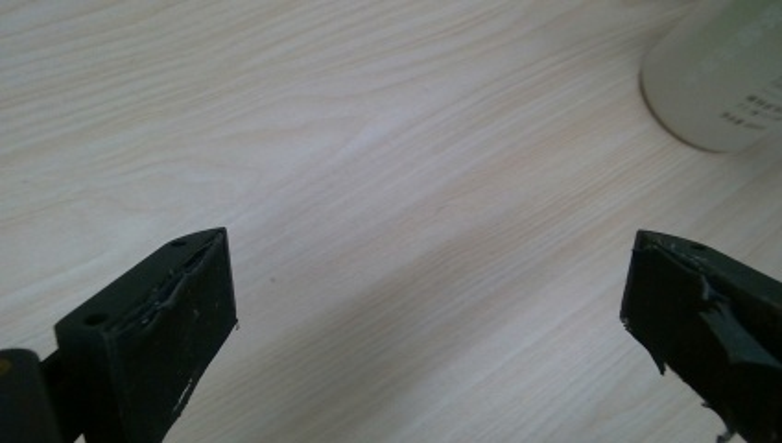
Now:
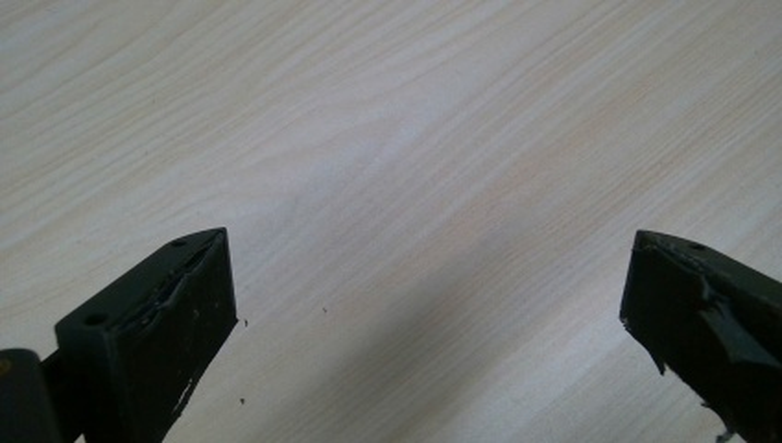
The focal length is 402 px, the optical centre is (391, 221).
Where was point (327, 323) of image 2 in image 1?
[273, 292]
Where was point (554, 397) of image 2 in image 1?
[475, 382]
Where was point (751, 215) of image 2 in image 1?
hidden
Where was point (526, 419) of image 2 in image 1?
[448, 400]
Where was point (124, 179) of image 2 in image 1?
[87, 129]
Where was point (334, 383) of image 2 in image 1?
[272, 349]
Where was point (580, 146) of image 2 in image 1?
[521, 168]
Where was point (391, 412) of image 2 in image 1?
[324, 382]
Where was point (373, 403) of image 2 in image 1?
[307, 372]
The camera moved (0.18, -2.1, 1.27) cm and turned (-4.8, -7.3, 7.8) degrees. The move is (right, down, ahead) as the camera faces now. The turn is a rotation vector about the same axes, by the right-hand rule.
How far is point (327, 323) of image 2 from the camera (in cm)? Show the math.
In image 1: (273, 292)
Lens distortion: small
With the camera's turn undone = (273, 292) rotated by (4.8, 7.3, -7.8) degrees = (336, 268)
Shift in y = 268 - 323 = -55 px
Pixels from centre = 268 - 221 = 47 px
Depth = (focal length * move down - pixels from centre * move ahead) / shift = (402 * (-2.1) - 47 * 1.27) / (-55) = (-844.2 - 59.69) / (-55) = -903.89 / (-55) = 16.4 cm
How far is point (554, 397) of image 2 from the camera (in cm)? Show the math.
In image 1: (475, 382)
Lens distortion: small
With the camera's turn undone = (475, 382) rotated by (4.8, 7.3, -7.8) degrees = (546, 333)
Shift in y = 333 - 397 = -64 px
Pixels from centre = 333 - 221 = 112 px
Depth = (focal length * move down - pixels from centre * move ahead) / shift = (402 * (-2.1) - 112 * 1.27) / (-64) = (-844.2 - 142.24) / (-64) = -986.44 / (-64) = 15.4 cm
